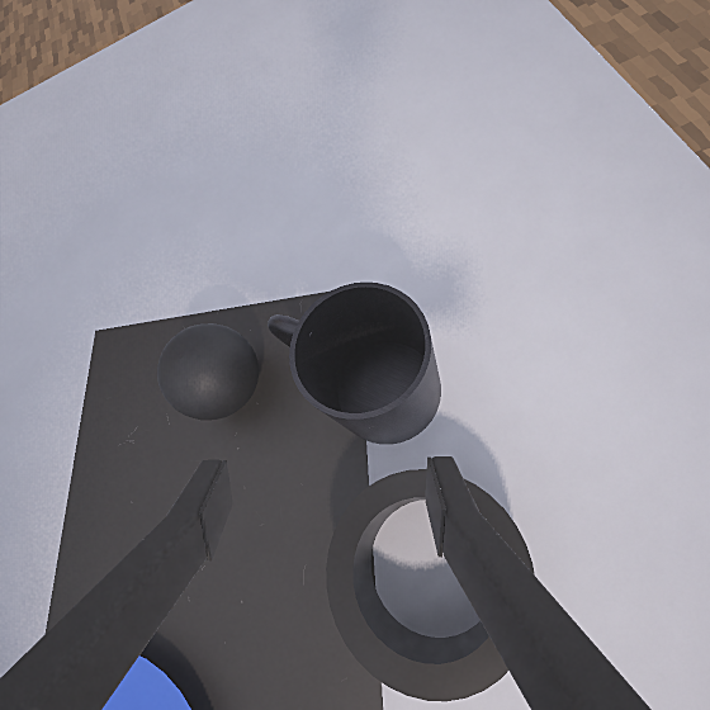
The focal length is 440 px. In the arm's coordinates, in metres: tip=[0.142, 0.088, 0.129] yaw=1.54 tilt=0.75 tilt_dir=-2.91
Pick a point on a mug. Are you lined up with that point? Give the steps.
Mug: at (365, 360)
Going straight down, the gripper lands at: (377, 491)
Offset right in the image: about -0.014 m
Offset up in the image: about 0.093 m
Image right, in the arm's axes = (cos(yaw), sin(yaw)) = (cos(1.54), sin(1.54)) = (0.031, 1.000)
Image up, in the arm's axes = (-sin(yaw), cos(yaw)) = (-1.000, 0.031)
Move = offset right * image right + offset up * image up = -0.014 * (0.031, 1.000) + 0.093 * (-1.000, 0.031) = (-0.093, -0.011) m
Goal = tip + move = (0.142, 0.088) + (-0.093, -0.011) = (0.049, 0.077) m
Length of the move = sqrt((-0.093)^2 + (-0.011)^2) = 0.094 m
Lined up (within 0.02 m)? 0.094 >= 0.02, so no
